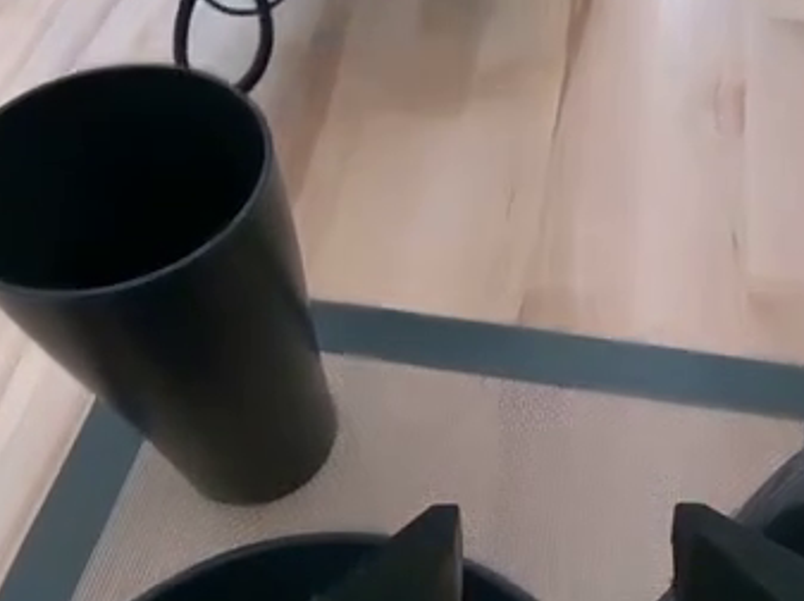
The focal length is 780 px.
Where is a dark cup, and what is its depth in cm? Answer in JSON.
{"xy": [110, 201], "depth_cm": 21.1}
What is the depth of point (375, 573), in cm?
8.2
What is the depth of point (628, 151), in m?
0.37
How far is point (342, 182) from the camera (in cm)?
35.7
